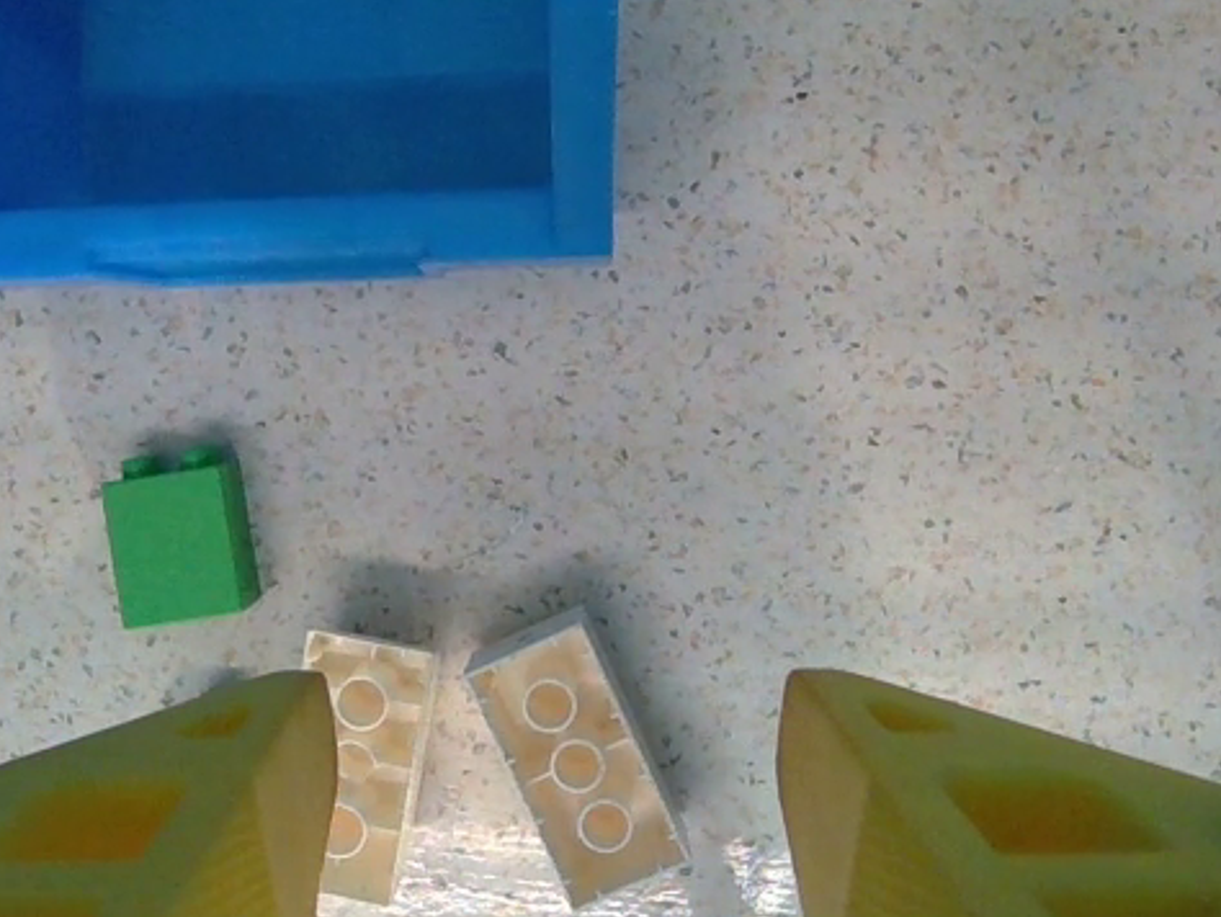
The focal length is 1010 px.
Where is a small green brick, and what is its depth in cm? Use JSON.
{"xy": [179, 519], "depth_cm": 25.4}
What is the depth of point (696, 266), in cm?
26.3
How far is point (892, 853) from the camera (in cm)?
6.5
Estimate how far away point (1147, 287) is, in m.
0.257
